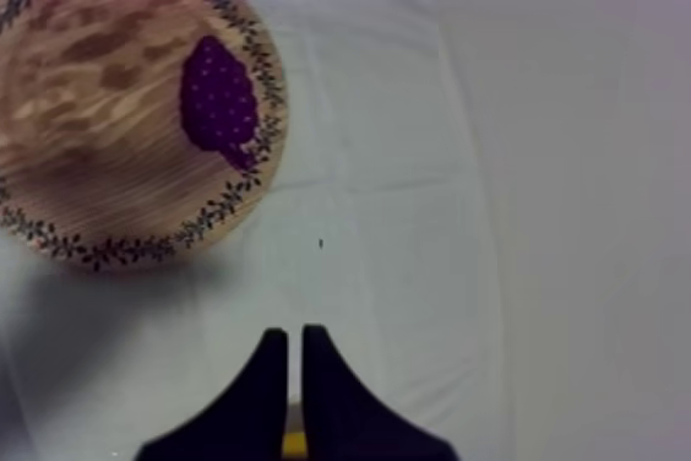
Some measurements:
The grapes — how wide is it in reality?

That'd be about 6.4 cm.

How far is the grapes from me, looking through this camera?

Roughly 36.9 cm.

